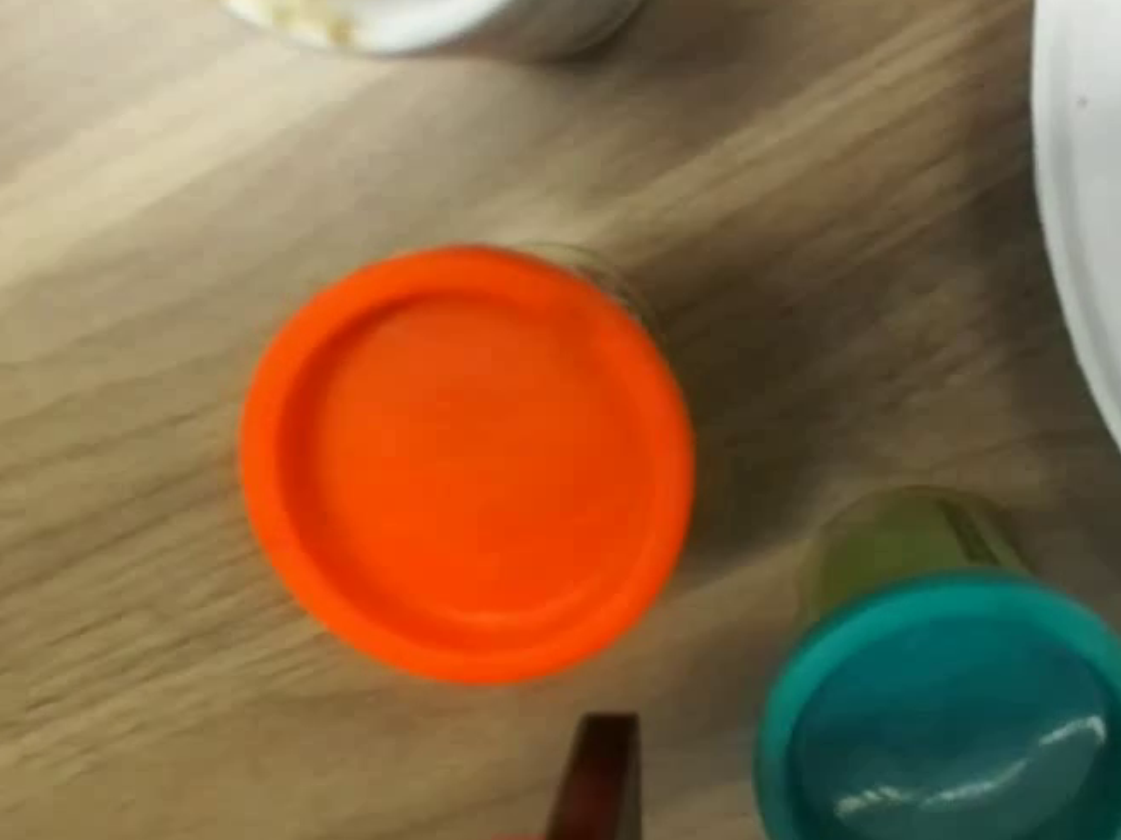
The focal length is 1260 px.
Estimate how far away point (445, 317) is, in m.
0.137
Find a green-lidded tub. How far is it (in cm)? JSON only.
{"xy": [962, 753], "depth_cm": 15.9}
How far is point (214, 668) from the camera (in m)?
0.214
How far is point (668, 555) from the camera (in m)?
0.144
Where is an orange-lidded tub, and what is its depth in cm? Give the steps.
Pixel: (468, 464)
Opposite edges: (238, 465), (693, 465)
Size in pixels = 693 - 238 = 455 px
Physical size ≈ 5.1 cm
Distance = focal length · physical size / size in pixels = 1260 · 5.1 / 455 = 14.1 cm
